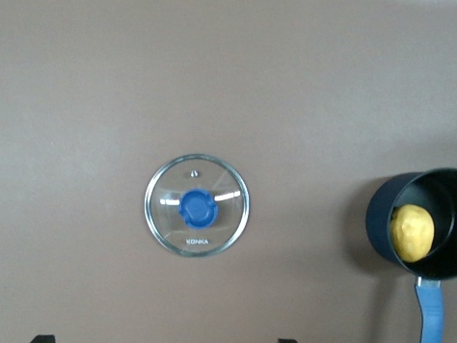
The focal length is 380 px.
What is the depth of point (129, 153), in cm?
61.9
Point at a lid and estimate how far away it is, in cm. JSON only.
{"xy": [197, 199], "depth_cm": 56.6}
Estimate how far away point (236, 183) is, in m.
0.623
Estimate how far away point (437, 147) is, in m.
0.622
